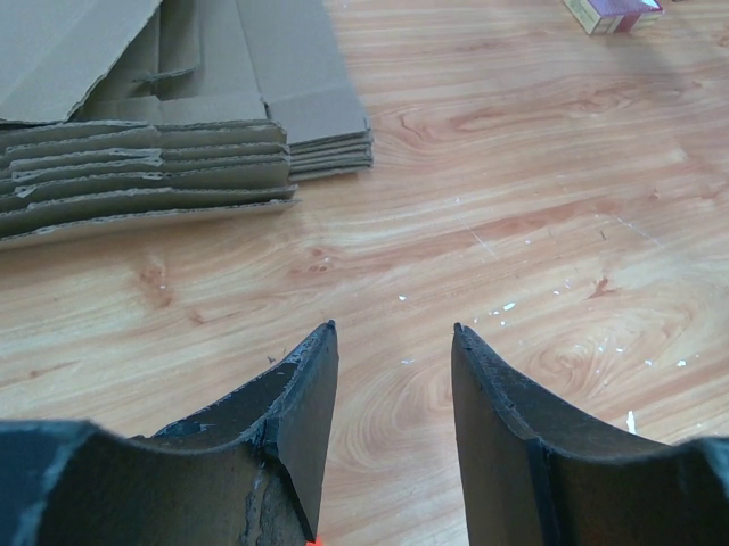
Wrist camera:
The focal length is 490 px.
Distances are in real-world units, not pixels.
> Report the point-to-point distance between the spot at 504,433 and the spot at 641,322.
~12 inches.
> Is it the case that the spot at 594,432 is closer to the camera than the spot at 583,395?
Yes.
> Which is nearer in depth, the spot at 504,433 or the spot at 140,141?
The spot at 504,433.
> Check whether the spot at 641,322 lies at a greater depth than the spot at 646,190.
No.
> What's the depth to the spot at 519,258?
~13 inches.
